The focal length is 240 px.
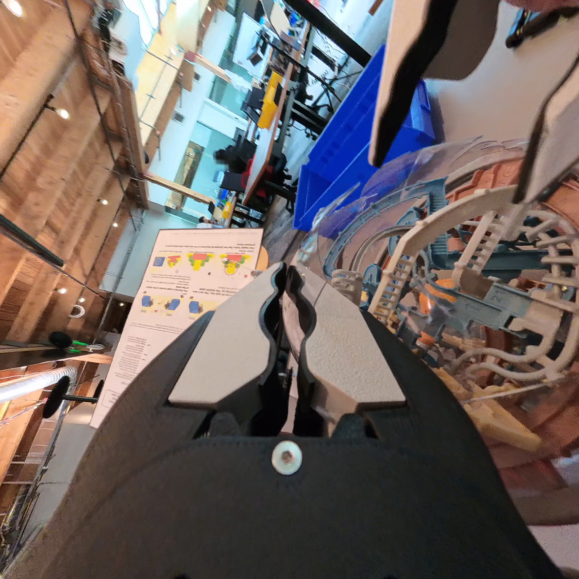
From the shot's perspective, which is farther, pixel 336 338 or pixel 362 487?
pixel 336 338

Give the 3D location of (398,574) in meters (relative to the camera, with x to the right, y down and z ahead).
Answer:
(0.016, 0.043, 0.036)

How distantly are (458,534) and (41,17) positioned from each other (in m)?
5.285

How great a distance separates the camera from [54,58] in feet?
9.594

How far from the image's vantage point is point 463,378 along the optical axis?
4.07 inches

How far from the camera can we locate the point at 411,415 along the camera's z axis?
0.198 ft

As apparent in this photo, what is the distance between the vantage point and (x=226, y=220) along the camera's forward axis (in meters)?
4.566

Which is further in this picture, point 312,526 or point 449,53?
point 449,53

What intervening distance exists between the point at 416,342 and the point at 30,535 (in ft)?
28.596

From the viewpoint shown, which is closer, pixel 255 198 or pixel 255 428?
pixel 255 428

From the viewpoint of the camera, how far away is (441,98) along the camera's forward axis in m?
0.395

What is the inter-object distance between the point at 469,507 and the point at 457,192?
15.5 cm

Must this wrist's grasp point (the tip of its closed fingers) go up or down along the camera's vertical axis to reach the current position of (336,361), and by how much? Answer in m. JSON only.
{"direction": "down", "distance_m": 0.037}

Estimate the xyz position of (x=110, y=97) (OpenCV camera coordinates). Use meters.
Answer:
(-3.220, -3.442, 4.362)

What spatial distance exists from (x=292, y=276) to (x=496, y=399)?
3.84 inches

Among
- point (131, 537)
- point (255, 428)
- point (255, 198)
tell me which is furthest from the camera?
point (255, 198)

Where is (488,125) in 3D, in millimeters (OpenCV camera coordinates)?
(252, -207, 307)

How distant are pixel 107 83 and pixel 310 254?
251.36 inches

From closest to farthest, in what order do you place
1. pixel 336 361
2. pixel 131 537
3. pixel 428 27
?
pixel 131 537
pixel 336 361
pixel 428 27

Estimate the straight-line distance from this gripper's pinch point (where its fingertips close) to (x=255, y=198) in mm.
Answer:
3157

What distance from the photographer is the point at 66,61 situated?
3434 mm

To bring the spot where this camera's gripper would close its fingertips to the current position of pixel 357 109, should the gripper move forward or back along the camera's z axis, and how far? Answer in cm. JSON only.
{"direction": "forward", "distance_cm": 34.8}

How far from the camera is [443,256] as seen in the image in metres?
0.133

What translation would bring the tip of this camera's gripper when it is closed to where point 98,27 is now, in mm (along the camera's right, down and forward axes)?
(-2530, -3444, 3060)

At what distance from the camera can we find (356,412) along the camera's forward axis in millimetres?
62

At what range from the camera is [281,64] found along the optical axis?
2.455m

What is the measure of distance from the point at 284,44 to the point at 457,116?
303.6 centimetres
